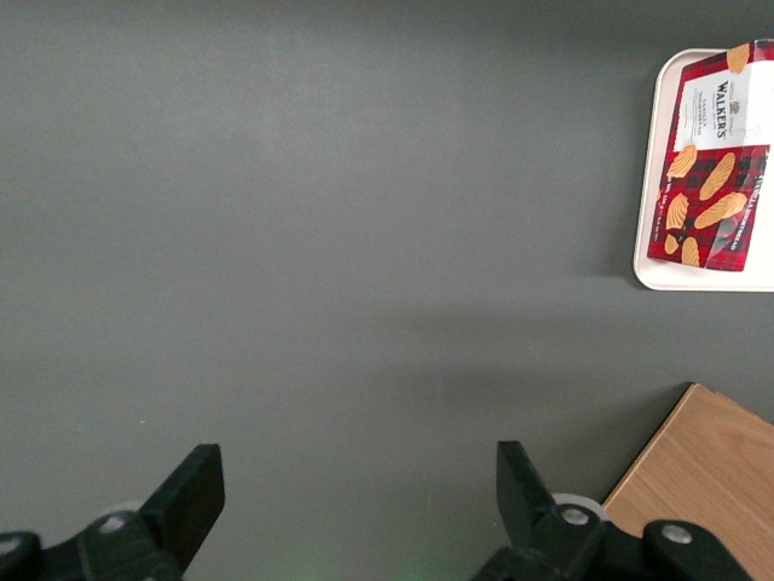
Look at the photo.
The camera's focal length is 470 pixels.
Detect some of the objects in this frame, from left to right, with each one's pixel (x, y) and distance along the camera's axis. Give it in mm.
brown wooden board: [710, 464], 514 mm
red cookie box: [721, 136], 465 mm
white tray: [757, 275], 563 mm

